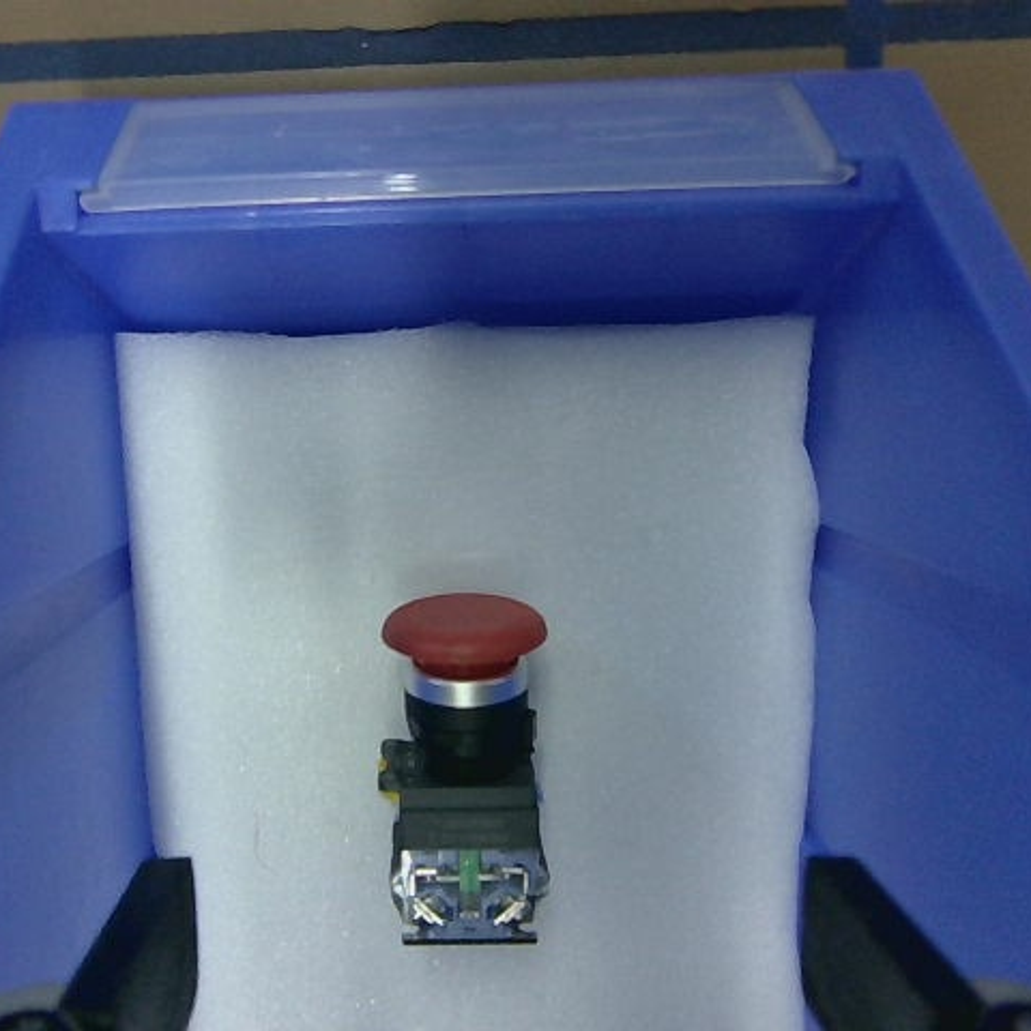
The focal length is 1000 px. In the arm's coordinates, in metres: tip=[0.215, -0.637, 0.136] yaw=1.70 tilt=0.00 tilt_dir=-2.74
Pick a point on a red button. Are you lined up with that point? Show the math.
Red button: pixel (456, 634)
Spot straight below the gripper: (488, 740)
Offset right in the image ≈ -0.007 m
Offset up in the image ≈ 0.025 m
Image right, in the arm's axes = (cos(yaw), sin(yaw)) = (cos(1.70), sin(1.70)) = (-0.129, 0.992)
Image up, in the arm's axes = (-sin(yaw), cos(yaw)) = (-0.992, -0.129)
Move = offset right × image right + offset up × image up = -0.007 × (-0.129, 0.992) + 0.025 × (-0.992, -0.129) = (-0.024, -0.010) m
Target = tip + move = (0.215, -0.637) + (-0.024, -0.010) = (0.191, -0.647) m
Distance to move = √((-0.024)² + (-0.010)²) = 0.026 m
Lined up (within 0.02 m)? 0.026 ≥ 0.02, so no
